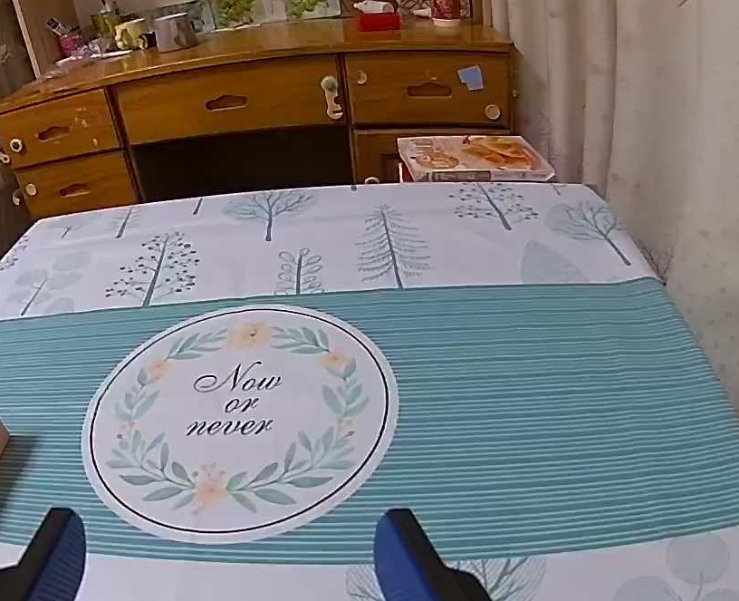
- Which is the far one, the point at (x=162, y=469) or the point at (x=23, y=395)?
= point at (x=23, y=395)
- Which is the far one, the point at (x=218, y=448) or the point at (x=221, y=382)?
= point at (x=221, y=382)
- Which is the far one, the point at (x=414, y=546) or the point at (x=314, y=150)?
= point at (x=314, y=150)
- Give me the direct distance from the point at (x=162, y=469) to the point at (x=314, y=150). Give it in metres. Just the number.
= 0.976
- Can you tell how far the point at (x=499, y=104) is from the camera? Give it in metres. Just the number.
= 1.066
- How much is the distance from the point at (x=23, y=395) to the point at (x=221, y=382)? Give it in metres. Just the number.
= 0.156
